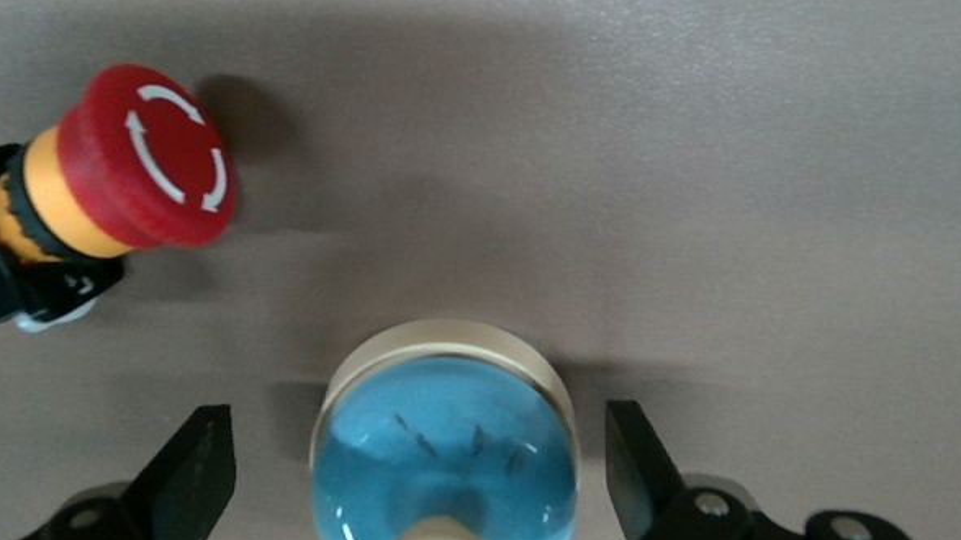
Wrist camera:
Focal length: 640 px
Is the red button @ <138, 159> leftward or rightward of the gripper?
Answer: left
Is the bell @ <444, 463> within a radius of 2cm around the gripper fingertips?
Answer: no
